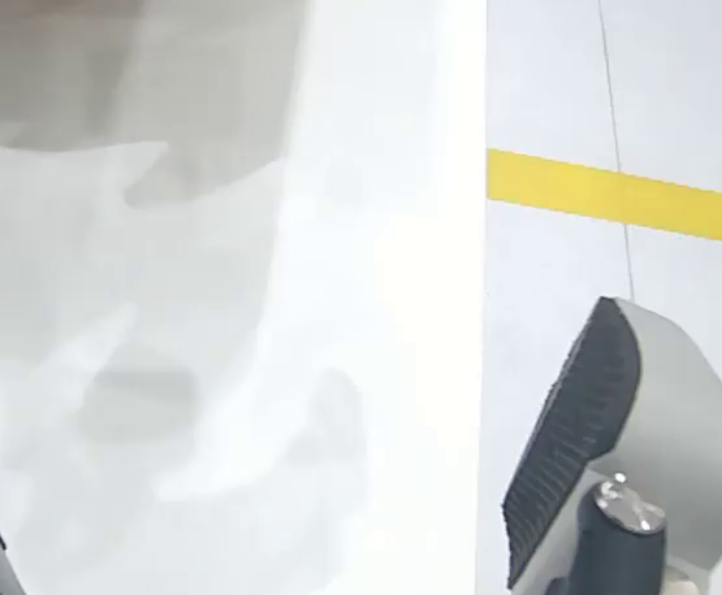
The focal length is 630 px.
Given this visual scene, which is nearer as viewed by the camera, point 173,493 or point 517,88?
point 173,493

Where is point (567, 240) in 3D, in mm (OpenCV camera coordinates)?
(296, -76, 943)

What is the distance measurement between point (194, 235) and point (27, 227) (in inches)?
2.50

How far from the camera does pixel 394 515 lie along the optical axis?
22.3 centimetres

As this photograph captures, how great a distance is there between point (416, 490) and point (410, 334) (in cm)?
5.6

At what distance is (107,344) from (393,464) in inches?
4.39

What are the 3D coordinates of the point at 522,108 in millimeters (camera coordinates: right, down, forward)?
(245, -284, 984)

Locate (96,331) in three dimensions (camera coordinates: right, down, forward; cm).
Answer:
(-9.7, 1.5, 22.3)

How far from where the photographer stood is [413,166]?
27.0cm

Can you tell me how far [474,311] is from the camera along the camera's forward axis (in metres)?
0.25

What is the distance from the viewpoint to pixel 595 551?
0.08 metres

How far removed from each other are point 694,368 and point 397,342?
15.6 cm

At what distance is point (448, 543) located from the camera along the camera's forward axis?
0.22 metres

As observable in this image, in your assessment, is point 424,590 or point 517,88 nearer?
point 424,590

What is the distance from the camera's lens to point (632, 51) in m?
1.08

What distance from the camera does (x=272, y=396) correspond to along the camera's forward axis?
0.23 meters

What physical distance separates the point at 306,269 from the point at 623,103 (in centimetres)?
95.8

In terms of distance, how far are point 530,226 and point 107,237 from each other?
782 millimetres

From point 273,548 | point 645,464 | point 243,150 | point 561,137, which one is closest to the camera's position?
point 645,464

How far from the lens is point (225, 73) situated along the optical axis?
268mm

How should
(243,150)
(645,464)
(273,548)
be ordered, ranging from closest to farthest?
(645,464)
(273,548)
(243,150)

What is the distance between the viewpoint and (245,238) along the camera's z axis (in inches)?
9.66

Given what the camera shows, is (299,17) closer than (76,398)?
No
